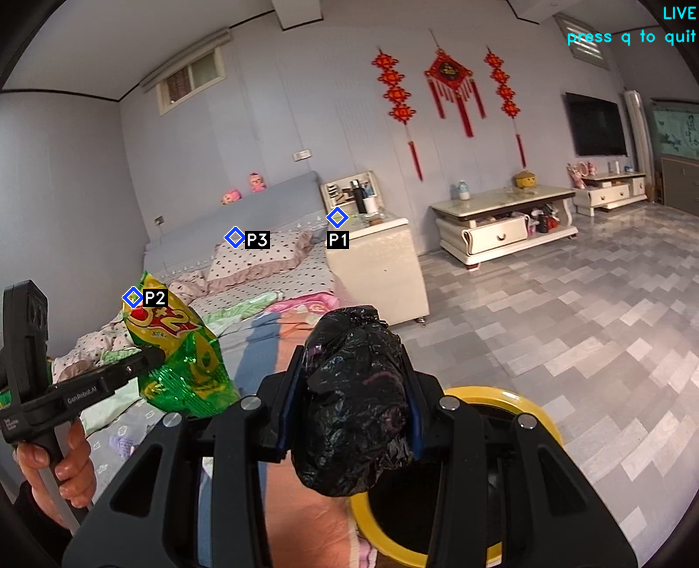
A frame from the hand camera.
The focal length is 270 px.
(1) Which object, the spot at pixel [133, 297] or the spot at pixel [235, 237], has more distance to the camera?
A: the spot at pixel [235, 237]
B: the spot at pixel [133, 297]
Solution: A: the spot at pixel [235, 237]
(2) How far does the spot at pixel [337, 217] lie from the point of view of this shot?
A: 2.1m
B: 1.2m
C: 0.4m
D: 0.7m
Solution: A: 2.1m
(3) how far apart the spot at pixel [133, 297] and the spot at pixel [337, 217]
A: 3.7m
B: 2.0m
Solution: B: 2.0m
